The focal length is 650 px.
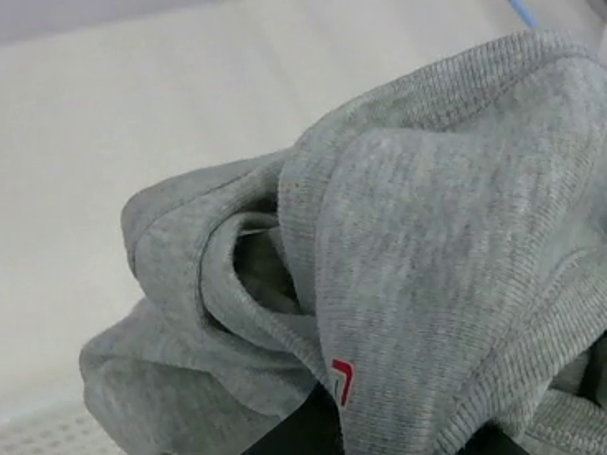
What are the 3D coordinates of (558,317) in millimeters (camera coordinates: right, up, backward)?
(38, -13, -91)

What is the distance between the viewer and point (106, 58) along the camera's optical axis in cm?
67.0

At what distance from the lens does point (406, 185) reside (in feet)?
0.315

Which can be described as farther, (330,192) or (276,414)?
(276,414)

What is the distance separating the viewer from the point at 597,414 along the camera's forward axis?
10.8cm

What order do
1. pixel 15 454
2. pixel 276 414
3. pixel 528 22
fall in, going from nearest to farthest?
pixel 276 414
pixel 15 454
pixel 528 22

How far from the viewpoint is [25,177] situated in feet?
1.953

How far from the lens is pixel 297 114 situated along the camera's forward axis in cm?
64.4

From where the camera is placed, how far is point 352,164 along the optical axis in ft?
0.329

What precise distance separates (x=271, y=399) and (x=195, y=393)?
24 mm

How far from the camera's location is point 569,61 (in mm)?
110

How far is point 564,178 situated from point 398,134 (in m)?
0.027

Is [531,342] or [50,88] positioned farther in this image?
[50,88]

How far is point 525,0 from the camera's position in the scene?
748 mm

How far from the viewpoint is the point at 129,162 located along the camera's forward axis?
608 millimetres

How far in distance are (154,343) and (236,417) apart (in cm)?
2.4

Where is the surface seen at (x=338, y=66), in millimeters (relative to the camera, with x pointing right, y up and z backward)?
(38, 164, -679)

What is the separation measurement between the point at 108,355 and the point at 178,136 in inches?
19.44

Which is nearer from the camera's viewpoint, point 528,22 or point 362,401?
point 362,401

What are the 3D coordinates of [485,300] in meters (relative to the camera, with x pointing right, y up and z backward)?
(0.025, -0.010, -0.086)

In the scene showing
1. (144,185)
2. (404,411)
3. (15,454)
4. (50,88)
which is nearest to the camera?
(404,411)

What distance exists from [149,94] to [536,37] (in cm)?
57.5
